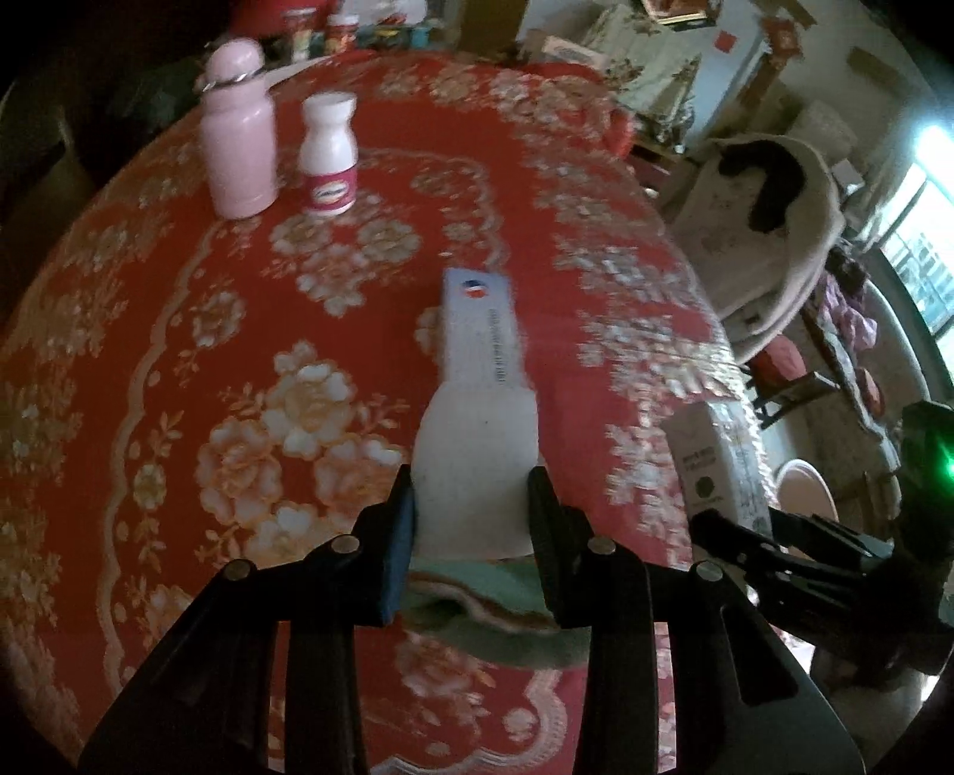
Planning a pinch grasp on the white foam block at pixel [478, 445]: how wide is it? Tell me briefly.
Somewhere near 4 cm.

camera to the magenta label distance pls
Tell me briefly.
26 cm.

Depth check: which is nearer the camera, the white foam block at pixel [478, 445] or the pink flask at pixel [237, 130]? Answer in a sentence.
That would be the white foam block.

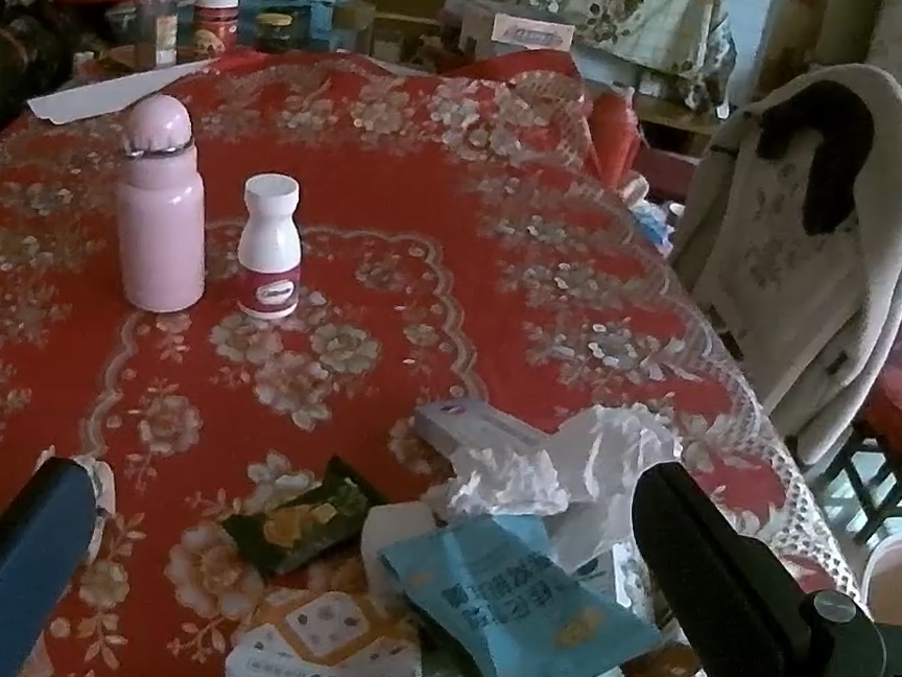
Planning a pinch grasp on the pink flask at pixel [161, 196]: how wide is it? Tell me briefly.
Somewhere near 6 cm.

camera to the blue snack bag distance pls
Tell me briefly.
24 cm.

